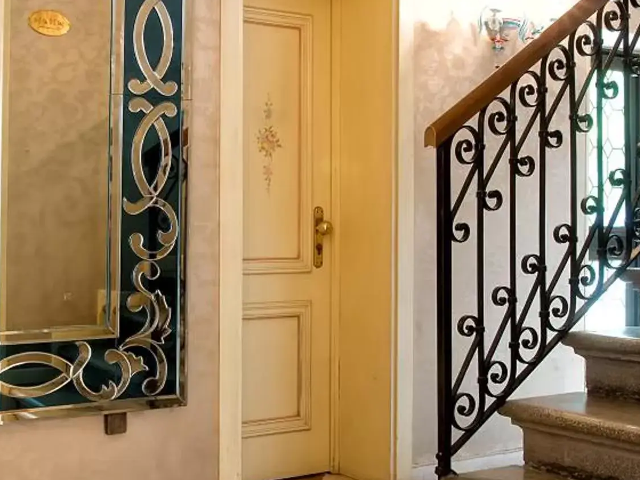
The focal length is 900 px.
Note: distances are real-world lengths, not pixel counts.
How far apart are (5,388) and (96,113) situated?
0.95 metres

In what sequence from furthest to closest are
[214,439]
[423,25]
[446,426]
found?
[423,25] → [214,439] → [446,426]

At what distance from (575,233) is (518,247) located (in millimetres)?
887

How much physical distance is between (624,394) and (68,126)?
6.34ft

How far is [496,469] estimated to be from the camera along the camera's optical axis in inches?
104

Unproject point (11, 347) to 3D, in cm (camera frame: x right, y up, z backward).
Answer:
(-99, -34, -281)

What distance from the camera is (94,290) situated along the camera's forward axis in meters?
2.97

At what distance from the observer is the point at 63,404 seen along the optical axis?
2893 mm

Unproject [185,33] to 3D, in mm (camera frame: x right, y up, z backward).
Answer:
(-473, 715, -3153)

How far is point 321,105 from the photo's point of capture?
3947 mm

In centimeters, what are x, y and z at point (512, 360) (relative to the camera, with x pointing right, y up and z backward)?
(59, -38, -285)

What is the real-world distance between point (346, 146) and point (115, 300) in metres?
1.34

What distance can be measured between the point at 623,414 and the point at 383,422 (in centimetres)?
133

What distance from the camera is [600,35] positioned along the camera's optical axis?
2968mm

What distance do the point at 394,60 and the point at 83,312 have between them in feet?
5.37

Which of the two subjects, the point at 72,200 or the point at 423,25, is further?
the point at 423,25

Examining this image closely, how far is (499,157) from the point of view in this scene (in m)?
2.75

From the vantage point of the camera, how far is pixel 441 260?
2648 mm

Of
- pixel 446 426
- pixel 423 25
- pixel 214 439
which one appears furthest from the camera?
pixel 423 25

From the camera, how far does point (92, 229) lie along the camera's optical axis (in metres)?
2.97

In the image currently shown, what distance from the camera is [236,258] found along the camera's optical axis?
325cm

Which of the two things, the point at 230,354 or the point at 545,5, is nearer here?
the point at 230,354

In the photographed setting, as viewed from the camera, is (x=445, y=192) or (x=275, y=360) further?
(x=275, y=360)
